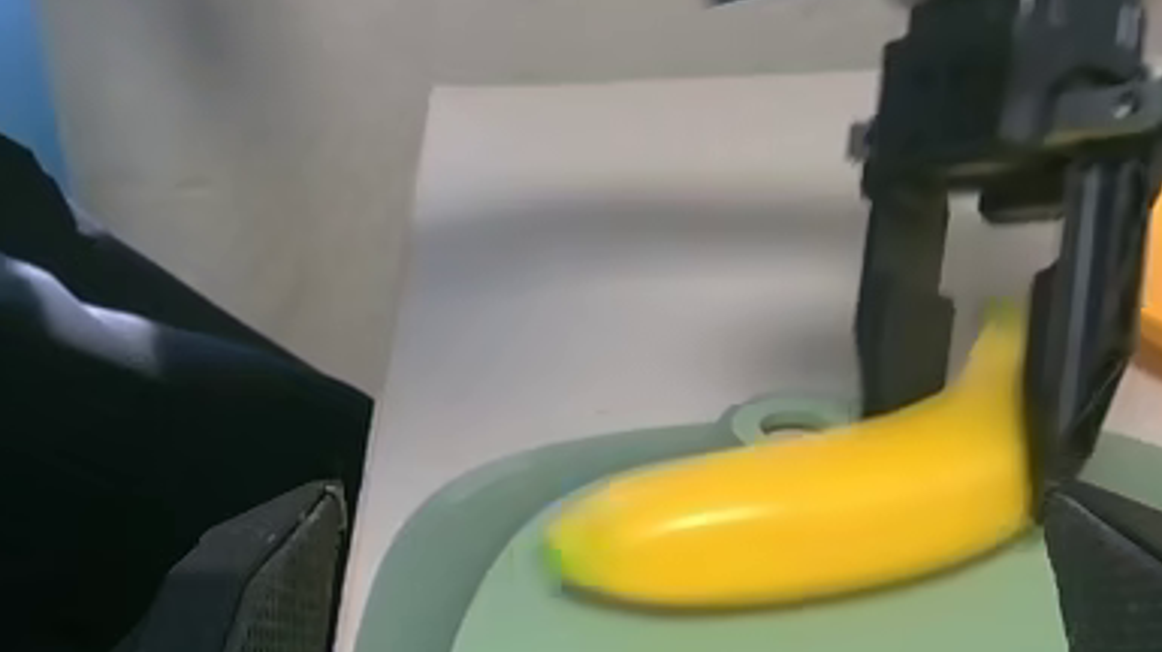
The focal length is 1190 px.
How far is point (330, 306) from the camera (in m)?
1.042
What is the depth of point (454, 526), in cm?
29.2
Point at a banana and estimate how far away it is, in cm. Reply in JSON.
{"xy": [900, 496], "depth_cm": 25.9}
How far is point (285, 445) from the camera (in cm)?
54.3
